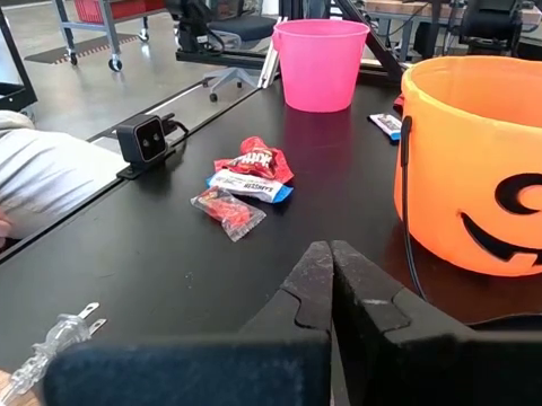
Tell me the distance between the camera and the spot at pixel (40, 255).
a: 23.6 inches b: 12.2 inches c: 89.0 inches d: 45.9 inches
b: 12.2 inches

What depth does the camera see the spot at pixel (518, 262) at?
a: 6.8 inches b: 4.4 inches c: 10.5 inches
c: 10.5 inches

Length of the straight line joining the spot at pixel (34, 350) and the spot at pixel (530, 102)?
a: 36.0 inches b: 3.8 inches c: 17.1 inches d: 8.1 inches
c: 17.1 inches

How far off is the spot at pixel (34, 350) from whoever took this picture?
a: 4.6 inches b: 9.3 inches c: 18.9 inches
b: 9.3 inches

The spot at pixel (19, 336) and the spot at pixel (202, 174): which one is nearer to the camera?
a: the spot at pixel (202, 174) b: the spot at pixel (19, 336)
b: the spot at pixel (19, 336)

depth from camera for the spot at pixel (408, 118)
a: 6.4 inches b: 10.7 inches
b: 10.7 inches

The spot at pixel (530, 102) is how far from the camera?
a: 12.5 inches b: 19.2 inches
a: 12.5 inches

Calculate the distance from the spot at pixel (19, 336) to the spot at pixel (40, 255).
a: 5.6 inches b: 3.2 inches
b: 3.2 inches

